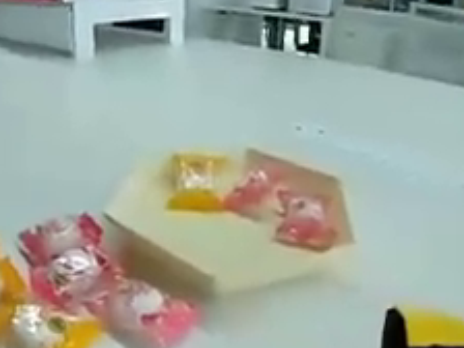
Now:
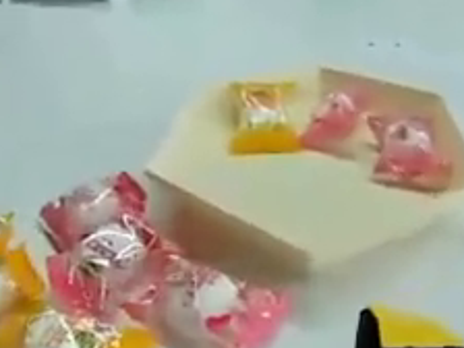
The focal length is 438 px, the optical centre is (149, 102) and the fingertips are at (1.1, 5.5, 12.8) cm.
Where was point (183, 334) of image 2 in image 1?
[122, 326]
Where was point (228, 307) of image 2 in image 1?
[157, 310]
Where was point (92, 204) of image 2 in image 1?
[61, 234]
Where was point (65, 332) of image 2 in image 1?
[43, 317]
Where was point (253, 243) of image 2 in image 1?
[178, 271]
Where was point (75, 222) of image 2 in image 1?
[48, 246]
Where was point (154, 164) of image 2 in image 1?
[109, 209]
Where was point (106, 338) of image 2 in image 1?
[73, 323]
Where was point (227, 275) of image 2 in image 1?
[157, 290]
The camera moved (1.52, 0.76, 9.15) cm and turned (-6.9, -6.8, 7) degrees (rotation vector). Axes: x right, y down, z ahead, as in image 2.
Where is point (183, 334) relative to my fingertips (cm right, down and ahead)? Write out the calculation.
Match in image 1: (122, 326)
Lens distortion: too large to triangulate
Depth by eye ≈ 16.7 cm
Right of the camera ≈ 1.4 cm
Down from the camera ≈ 9.8 cm
Offset = (right, down, depth) − fingertips = (1.4, 9.8, 16.7) − (1.1, 5.5, 12.8) = (0.3, 4.3, 3.9) cm
Would closing now pinch that exact spot? no
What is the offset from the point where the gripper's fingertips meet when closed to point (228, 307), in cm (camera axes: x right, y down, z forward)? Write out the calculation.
Match in image 1: (157, 310)
Lens distortion: too large to triangulate
Depth by eye ≈ 16.7 cm
Right of the camera ≈ 3.3 cm
Down from the camera ≈ 8.6 cm
Offset = (right, down, depth) − fingertips = (3.3, 8.6, 16.7) − (1.1, 5.5, 12.8) = (2.2, 3.1, 3.9) cm
Would closing now pinch that exact spot? no
